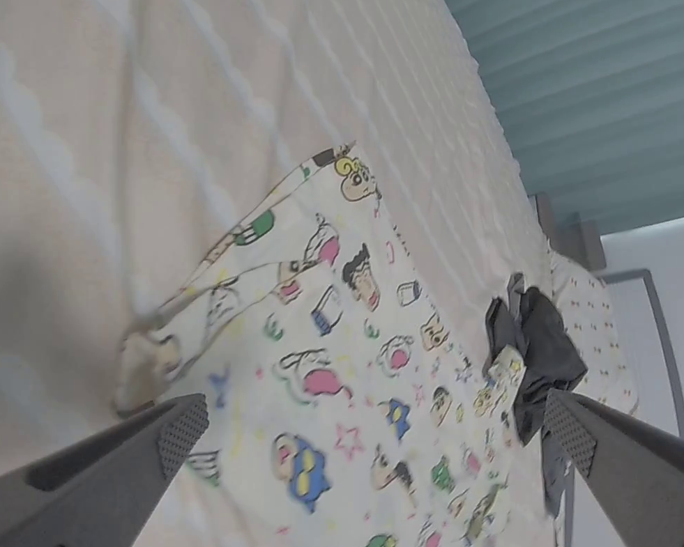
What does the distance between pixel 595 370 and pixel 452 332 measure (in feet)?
3.380

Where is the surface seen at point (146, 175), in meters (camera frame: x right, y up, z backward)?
(-0.106, 0.050, -0.177)

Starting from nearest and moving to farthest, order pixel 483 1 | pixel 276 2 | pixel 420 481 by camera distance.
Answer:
pixel 276 2
pixel 420 481
pixel 483 1

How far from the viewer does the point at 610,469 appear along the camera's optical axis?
2.45 inches

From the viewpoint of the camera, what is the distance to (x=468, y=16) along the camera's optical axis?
1.100 metres

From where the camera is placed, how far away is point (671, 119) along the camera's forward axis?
1069mm

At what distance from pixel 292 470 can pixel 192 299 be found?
0.393 ft

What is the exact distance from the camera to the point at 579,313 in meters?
1.206

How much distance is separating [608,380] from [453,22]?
1.336 metres

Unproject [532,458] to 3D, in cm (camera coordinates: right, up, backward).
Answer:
(41.4, -42.9, -71.1)

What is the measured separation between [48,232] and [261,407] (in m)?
0.146

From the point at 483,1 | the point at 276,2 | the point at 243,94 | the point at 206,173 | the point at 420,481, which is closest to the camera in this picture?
the point at 206,173

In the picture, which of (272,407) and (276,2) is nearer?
(272,407)

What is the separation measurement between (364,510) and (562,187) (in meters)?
1.800

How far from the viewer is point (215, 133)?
216 mm

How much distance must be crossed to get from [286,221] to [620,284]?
1.827 m

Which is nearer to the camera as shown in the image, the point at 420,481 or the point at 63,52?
the point at 63,52

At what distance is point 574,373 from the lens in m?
0.581

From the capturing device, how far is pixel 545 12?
0.986 m

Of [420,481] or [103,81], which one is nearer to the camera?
[103,81]

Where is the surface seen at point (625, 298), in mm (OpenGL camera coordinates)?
(1305, -156, -1396)

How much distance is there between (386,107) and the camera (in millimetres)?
423

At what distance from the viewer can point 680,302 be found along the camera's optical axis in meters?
1.196
